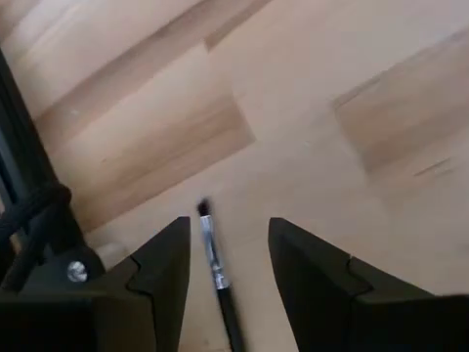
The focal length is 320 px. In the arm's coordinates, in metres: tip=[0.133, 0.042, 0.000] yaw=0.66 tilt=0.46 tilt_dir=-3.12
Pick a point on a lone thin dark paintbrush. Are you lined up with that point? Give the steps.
Lone thin dark paintbrush: pixel (215, 264)
Where the gripper would land: (245, 223)
Gap right in the image ≈ -0.013 m
Gap up in the image ≈ -0.018 m
Image right, in the arm's axes = (cos(yaw), sin(yaw)) = (cos(0.66), sin(0.66)) = (0.790, 0.613)
Image up, in the arm's axes = (-sin(yaw), cos(yaw)) = (-0.613, 0.790)
Move = gap right * image right + gap up * image up = -0.013 * (0.790, 0.613) + (-0.018) * (-0.613, 0.790) = (0.001, -0.022) m
Goal = tip + move = (0.133, 0.042) + (0.001, -0.022) = (0.134, 0.020) m
Length of the move = sqrt(0.001^2 + (-0.022)^2) = 0.022 m
Lined up (within 0.02 m)? 0.022 >= 0.02, so no
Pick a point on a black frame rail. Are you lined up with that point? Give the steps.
Black frame rail: pixel (7, 140)
Where the gripper would land: (245, 223)
Gap right in the image ≈ -0.121 m
Gap up in the image ≈ 0.035 m
Image right, in the arm's axes = (cos(yaw), sin(yaw)) = (cos(0.66), sin(0.66)) = (0.790, 0.613)
Image up, in the arm's axes = (-sin(yaw), cos(yaw)) = (-0.613, 0.790)
Move = gap right * image right + gap up * image up = -0.121 * (0.790, 0.613) + 0.035 * (-0.613, 0.790) = (-0.117, -0.047) m
Goal = tip + move = (0.133, 0.042) + (-0.117, -0.047) = (0.016, -0.005) m
Length of the move = sqrt((-0.117)^2 + (-0.047)^2) = 0.126 m
Lined up (within 0.02 m)? 0.126 >= 0.02, so no
